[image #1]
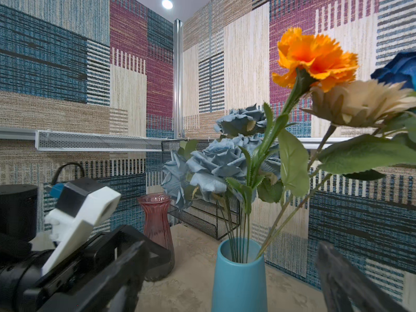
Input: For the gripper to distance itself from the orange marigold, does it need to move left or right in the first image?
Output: left
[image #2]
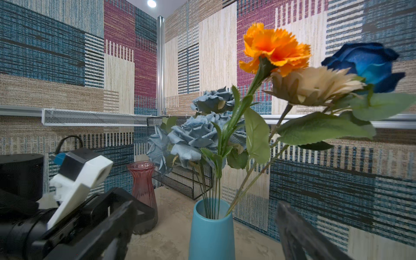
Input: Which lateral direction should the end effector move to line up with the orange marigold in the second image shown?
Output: right
